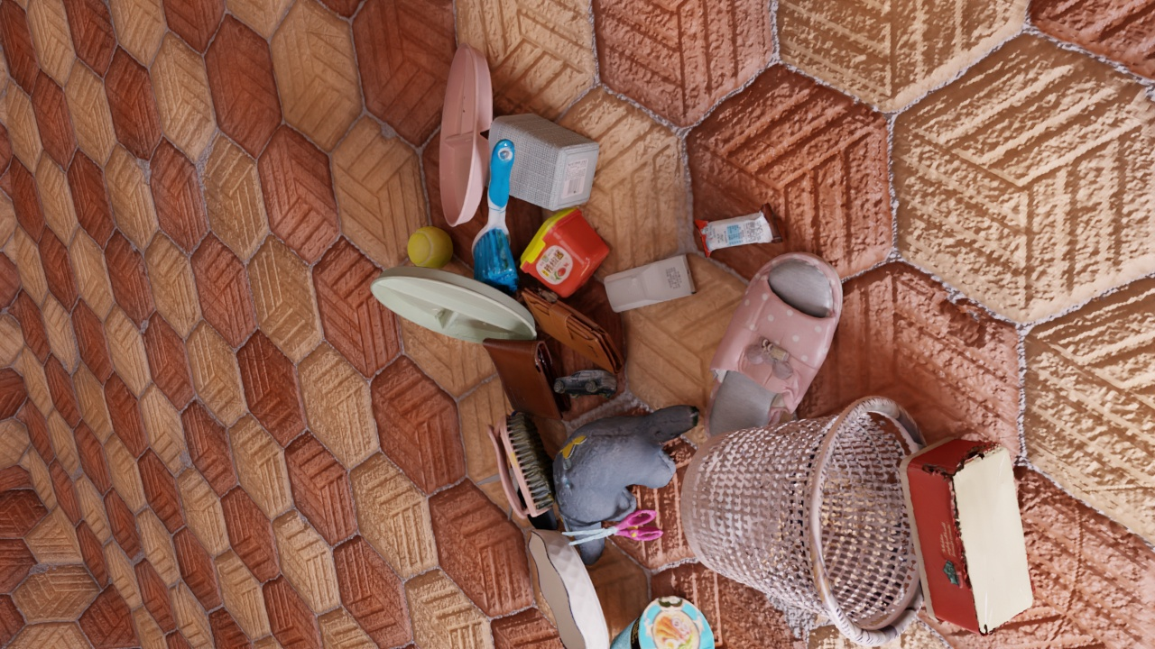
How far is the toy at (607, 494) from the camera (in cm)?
106.7
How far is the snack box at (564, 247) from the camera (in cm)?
103.4
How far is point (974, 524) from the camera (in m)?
0.73
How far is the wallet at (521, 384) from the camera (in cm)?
114.4
